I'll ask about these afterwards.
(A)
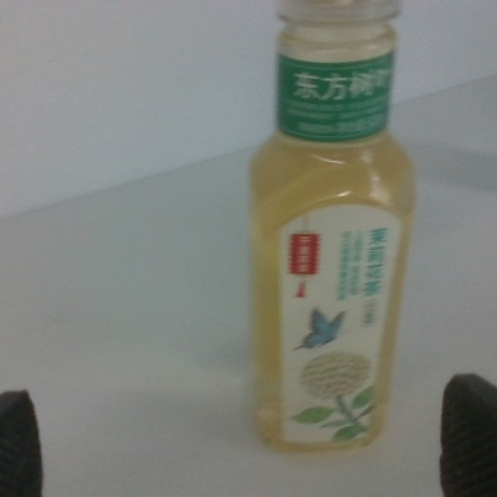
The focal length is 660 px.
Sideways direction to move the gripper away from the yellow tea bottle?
left

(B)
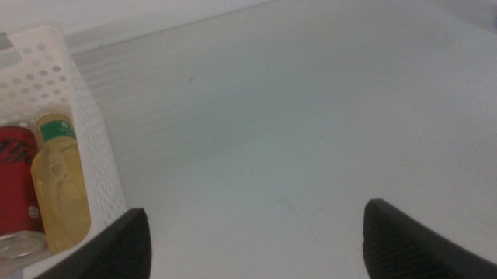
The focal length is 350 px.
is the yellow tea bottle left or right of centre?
left

